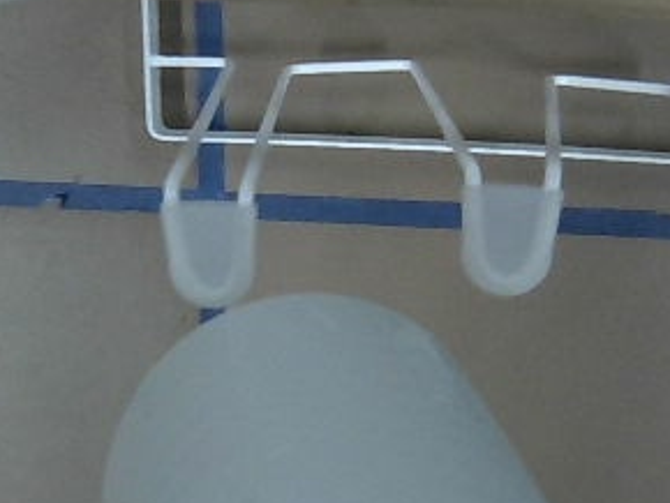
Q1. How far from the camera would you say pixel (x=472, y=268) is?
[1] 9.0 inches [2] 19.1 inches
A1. [1] 9.0 inches

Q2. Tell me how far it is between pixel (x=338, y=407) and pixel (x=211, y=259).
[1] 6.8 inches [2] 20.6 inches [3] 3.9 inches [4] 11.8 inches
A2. [3] 3.9 inches

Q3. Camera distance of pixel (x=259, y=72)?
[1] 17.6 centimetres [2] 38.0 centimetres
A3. [2] 38.0 centimetres

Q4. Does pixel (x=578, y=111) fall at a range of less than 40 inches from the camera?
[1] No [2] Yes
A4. [2] Yes

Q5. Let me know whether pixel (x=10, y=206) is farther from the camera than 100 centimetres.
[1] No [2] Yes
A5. [1] No

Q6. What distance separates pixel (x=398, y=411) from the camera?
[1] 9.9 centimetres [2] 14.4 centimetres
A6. [2] 14.4 centimetres

